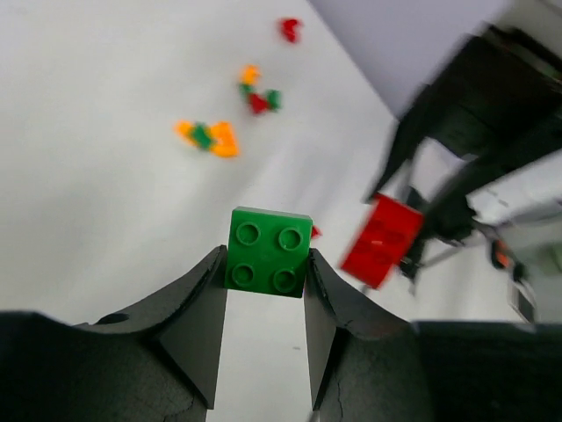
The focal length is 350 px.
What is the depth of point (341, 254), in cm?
54.6
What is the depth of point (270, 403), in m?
0.397
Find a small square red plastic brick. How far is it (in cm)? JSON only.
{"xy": [387, 236], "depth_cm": 22.6}
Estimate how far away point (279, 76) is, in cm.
57.9
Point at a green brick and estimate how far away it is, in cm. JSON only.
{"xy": [268, 241], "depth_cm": 13.4}
